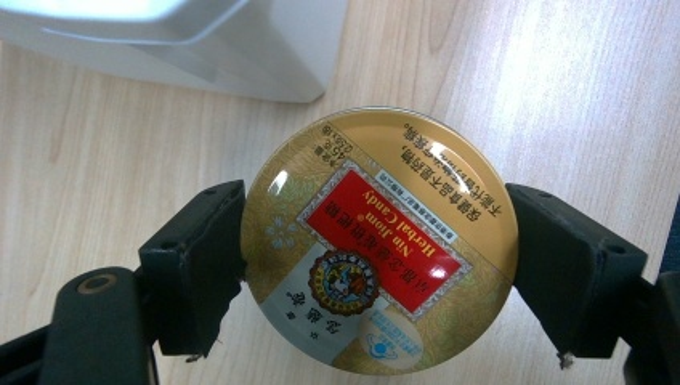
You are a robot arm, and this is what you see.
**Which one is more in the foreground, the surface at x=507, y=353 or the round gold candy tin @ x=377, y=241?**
Looks like the round gold candy tin @ x=377, y=241.

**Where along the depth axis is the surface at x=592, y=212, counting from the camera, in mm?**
About 169 mm from the camera.

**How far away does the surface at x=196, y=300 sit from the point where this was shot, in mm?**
The camera is 68 mm from the surface at x=196, y=300.

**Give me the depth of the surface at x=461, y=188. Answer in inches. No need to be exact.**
About 3 in.

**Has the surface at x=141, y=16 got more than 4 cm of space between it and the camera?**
yes

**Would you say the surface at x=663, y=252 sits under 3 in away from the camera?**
no

